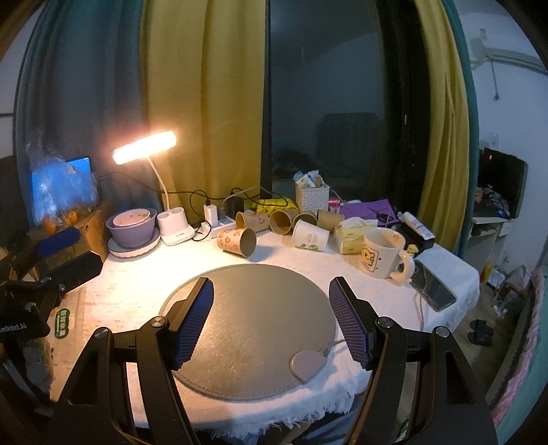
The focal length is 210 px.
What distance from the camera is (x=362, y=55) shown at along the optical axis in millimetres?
800

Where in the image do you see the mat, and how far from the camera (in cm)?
(253, 329), 31.2 cm

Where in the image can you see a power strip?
(222,224)

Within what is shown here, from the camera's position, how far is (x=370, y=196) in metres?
1.188

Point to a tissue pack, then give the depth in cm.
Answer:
(353, 236), 49.7 cm

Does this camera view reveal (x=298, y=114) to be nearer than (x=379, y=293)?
No

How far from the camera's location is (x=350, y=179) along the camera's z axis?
1.063m

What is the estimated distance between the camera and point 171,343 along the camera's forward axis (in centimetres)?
6.5

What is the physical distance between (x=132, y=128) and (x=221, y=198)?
1.178 feet

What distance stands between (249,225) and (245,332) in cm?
32.8

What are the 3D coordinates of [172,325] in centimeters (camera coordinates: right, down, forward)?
(-4.1, 4.1, 7.3)

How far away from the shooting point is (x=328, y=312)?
0.340m

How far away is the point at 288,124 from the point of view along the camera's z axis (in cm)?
79.7

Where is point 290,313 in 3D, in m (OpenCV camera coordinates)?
(0.033, 0.155, 0.344)

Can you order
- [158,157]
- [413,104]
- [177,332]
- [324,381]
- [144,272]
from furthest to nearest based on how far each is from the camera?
[413,104] > [158,157] > [144,272] > [324,381] > [177,332]

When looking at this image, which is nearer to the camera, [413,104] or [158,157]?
[158,157]

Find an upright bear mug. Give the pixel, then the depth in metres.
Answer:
[384, 253], 0.388 metres

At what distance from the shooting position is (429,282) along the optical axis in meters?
0.357

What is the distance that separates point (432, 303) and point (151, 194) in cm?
77.4

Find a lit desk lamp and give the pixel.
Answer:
(146, 147)

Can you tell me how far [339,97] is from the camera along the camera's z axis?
853 millimetres

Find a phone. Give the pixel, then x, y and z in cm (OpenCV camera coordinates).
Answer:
(435, 288), at (35.4, 13.8, 33.9)

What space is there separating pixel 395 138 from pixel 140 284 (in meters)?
1.324
